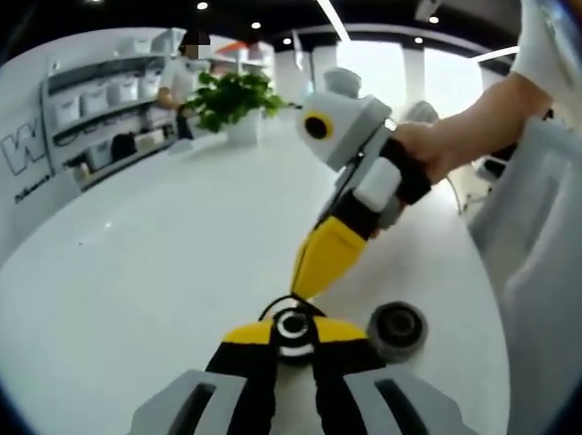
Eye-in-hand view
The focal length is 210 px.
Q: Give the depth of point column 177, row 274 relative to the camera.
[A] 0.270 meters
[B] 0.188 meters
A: [B]
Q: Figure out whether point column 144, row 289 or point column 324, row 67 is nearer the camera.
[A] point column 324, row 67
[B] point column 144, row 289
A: [B]
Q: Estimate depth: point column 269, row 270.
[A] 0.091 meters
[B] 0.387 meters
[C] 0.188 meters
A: [C]
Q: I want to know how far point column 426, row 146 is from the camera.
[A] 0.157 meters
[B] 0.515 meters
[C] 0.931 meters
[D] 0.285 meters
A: [A]
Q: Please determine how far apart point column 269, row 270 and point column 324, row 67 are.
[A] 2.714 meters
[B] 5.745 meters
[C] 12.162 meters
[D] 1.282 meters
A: [B]
